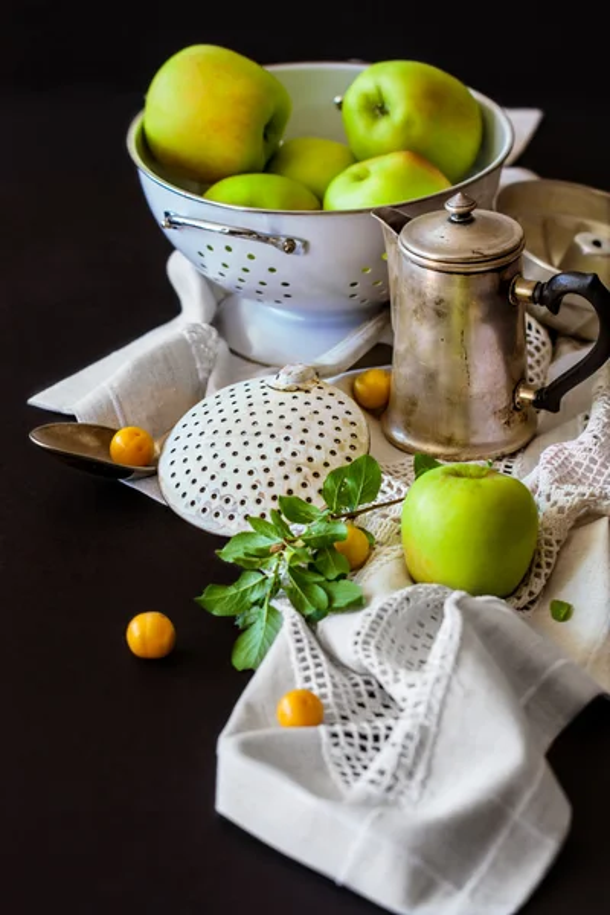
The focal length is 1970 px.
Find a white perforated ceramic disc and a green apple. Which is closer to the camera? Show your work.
White perforated ceramic disc: pixel (258, 450), depth ≈ 109.8 cm
Green apple: pixel (214, 113), depth ≈ 122.5 cm
Compare the depths: 109.8 < 122.5
Answer: white perforated ceramic disc
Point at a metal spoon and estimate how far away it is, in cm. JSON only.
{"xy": [89, 449], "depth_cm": 113.9}
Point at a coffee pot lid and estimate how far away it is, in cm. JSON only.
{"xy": [462, 238], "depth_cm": 109.0}
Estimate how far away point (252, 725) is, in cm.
94.7
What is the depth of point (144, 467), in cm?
113.6
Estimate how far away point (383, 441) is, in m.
1.176
